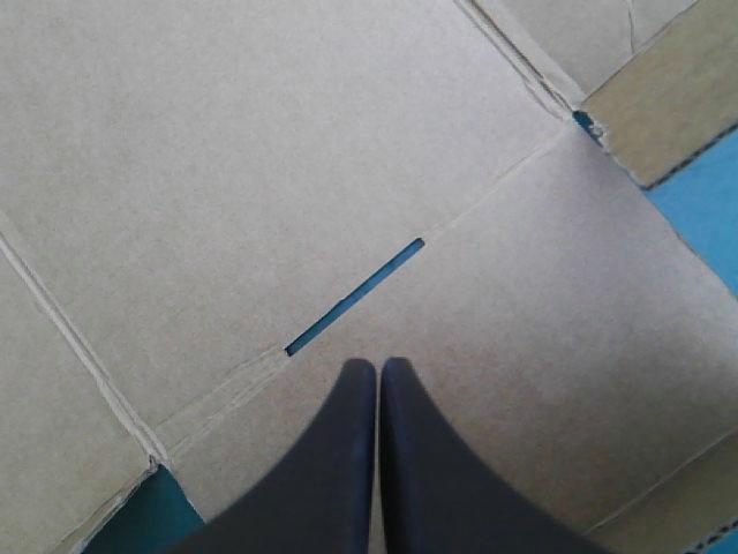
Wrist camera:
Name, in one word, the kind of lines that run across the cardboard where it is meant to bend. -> Creases
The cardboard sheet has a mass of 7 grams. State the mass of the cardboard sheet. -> The cardboard sheet has a mass of 7 grams.
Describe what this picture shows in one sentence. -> A flattened piece of brownish-grey cardboard with creases and a narrow slot lies on a blue surface, with two dark gripper fingers at the bottom of the view.
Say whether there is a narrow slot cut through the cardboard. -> Yes, there is.
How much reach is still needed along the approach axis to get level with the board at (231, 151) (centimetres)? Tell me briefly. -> 9.4 centimetres.
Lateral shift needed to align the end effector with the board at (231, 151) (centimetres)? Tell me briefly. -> Just about 4.9 centimetres left.
